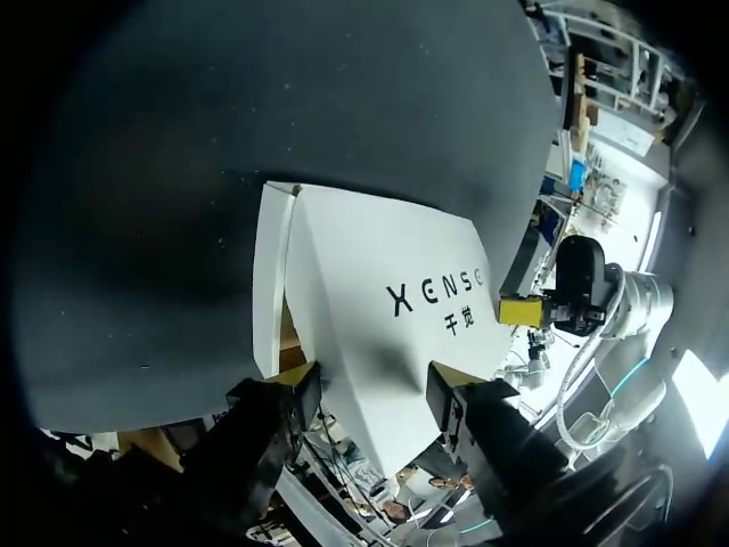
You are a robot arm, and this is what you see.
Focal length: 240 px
How do point (336, 149) and point (467, 311) compare, which is closer to the camera?
Answer:
point (336, 149)
Point (284, 399) or the lid at (387, 309), farther from camera?
Answer:
the lid at (387, 309)
Length of the straight line joining the lid at (387, 309) and point (284, 399)?
Answer:
2.7 inches
From this vantage point, how far off is point (460, 457)?
Answer:
2.6 inches
For my depth test, please say which of point (368, 79) and point (264, 90) is the farther object.
Answer:
point (368, 79)
Checking: how far is point (209, 352) from my camera right now?
Answer:
5.6 inches
How much is the distance from point (467, 311) to point (209, 352)?
Answer:
8.1 inches
